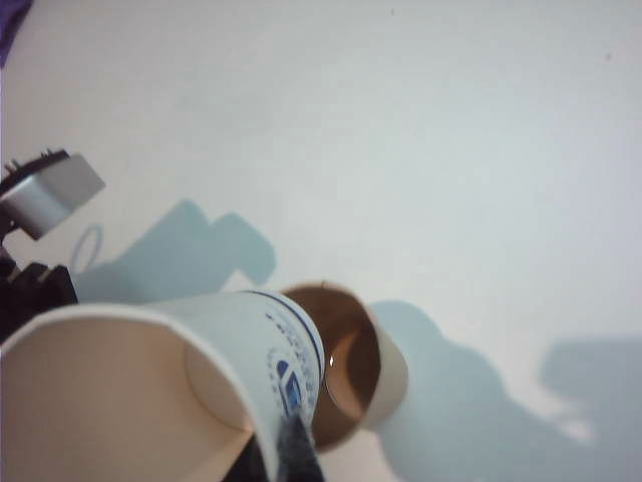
Input: So how far is the tan cup at column 347, row 367 from the spot at pixel column 458, row 135?
Output: 0.174 m
Input: How far is the tan cup at column 347, row 367 from where the picture was taken?
Output: 0.288 m
Input: Report the depth value at the spot at pixel column 446, row 372.
Output: 0.271 m
